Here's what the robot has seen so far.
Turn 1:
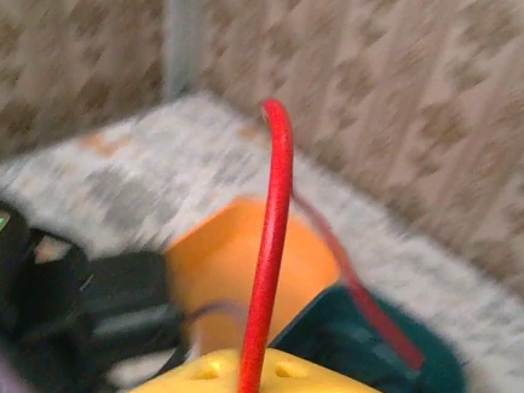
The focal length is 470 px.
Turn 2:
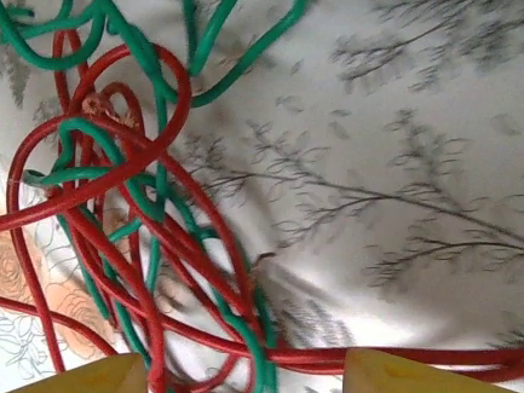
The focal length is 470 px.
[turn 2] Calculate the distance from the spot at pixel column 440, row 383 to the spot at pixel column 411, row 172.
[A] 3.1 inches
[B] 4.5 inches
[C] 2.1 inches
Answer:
C
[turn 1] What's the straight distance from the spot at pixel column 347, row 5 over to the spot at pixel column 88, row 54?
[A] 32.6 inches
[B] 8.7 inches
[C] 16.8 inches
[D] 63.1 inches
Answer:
C
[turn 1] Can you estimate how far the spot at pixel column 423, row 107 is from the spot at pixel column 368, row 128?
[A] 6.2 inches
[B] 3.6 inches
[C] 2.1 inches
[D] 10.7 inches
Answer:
B
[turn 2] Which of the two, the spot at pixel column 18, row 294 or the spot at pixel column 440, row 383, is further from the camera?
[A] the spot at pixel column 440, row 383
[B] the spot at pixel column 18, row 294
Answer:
B
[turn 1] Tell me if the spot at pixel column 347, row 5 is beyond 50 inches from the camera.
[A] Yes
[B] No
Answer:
B
